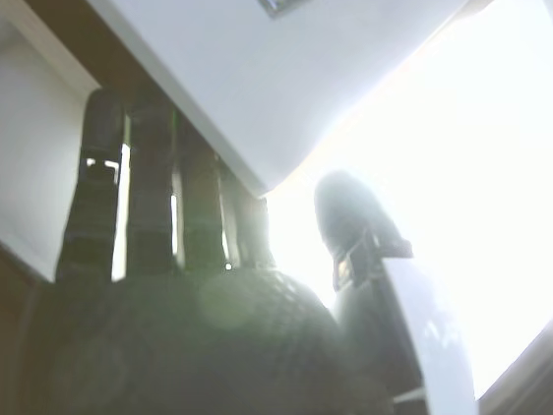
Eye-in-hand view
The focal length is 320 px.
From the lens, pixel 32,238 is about 32.5 centimeters away.
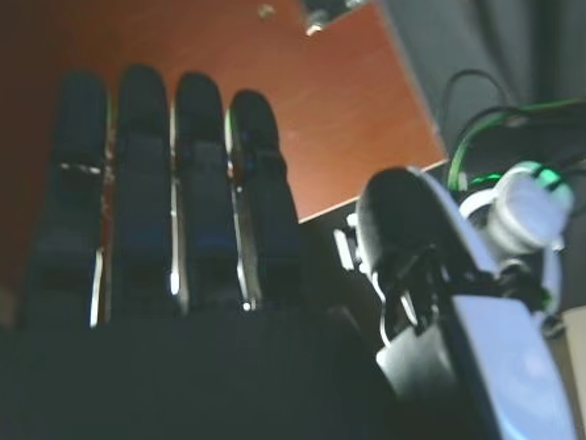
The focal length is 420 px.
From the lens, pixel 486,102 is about 65.8 centimeters away.
